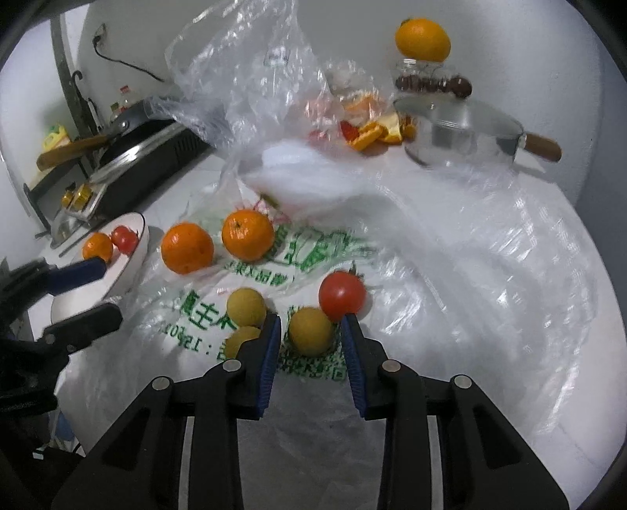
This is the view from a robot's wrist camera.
the red tomato at pixel (342,296) range from camera = 12.8 centimetres
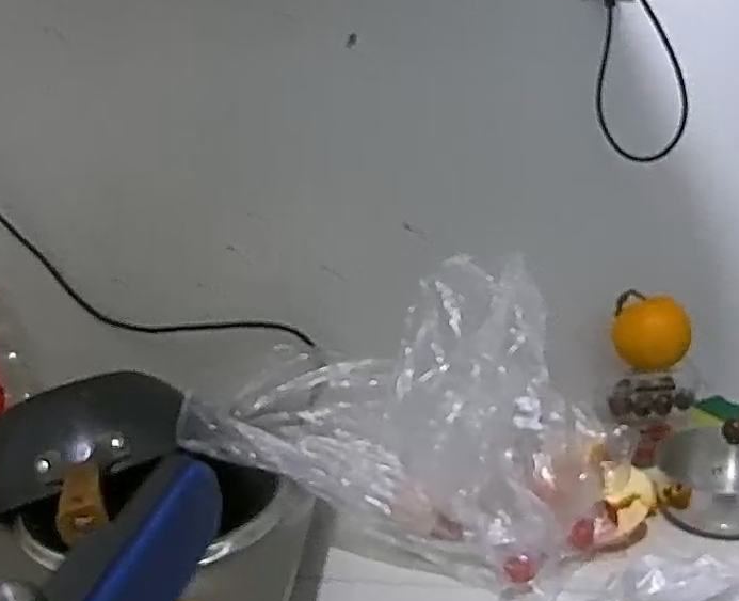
the spot at pixel (86,210) range from camera = 80.6 centimetres
